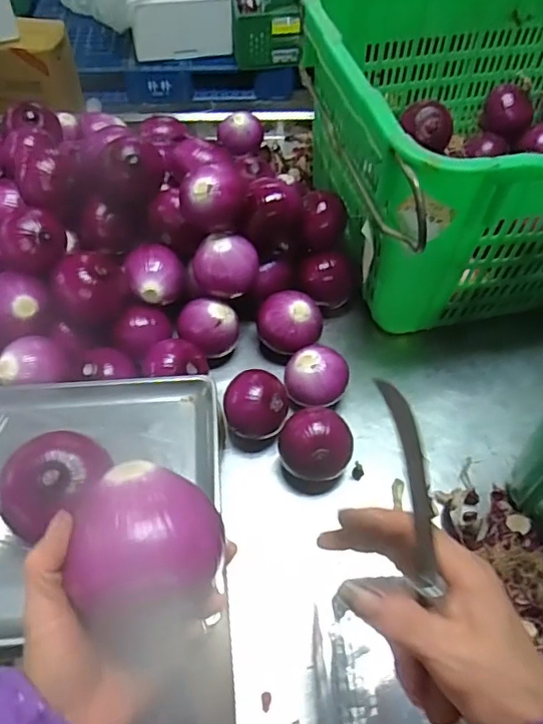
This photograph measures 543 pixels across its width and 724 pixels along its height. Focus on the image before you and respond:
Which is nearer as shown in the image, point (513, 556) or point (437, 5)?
point (513, 556)

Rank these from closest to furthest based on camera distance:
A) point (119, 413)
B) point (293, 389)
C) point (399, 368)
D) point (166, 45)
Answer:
point (119, 413) → point (293, 389) → point (399, 368) → point (166, 45)

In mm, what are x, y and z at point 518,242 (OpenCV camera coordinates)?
(273, -132, 618)

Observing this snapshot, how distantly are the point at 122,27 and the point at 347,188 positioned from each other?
179.1cm

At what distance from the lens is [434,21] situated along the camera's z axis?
2.554ft

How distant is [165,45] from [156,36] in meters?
0.042

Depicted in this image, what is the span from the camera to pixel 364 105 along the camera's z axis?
22.54 inches

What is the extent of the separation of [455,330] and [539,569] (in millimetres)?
315

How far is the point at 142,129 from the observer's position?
0.889 metres

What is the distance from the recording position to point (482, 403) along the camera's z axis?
702mm

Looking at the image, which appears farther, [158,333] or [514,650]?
[158,333]

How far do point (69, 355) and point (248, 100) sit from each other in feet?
6.196

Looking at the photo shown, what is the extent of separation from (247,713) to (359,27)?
2.660 ft

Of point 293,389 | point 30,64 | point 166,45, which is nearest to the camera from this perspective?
point 293,389

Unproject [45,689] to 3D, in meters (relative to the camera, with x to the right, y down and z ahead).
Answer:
(-0.114, 0.166, 0.283)

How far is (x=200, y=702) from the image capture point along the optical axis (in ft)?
1.523

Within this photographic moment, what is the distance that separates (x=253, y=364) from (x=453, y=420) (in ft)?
0.841

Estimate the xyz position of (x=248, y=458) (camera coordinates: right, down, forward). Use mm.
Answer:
(-26, 113, 651)

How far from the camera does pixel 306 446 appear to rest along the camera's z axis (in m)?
0.597

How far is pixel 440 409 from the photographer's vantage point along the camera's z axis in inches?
27.00

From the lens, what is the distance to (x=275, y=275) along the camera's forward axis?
28.59 inches

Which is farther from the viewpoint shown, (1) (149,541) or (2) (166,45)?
(2) (166,45)

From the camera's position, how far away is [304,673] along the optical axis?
20.98 inches
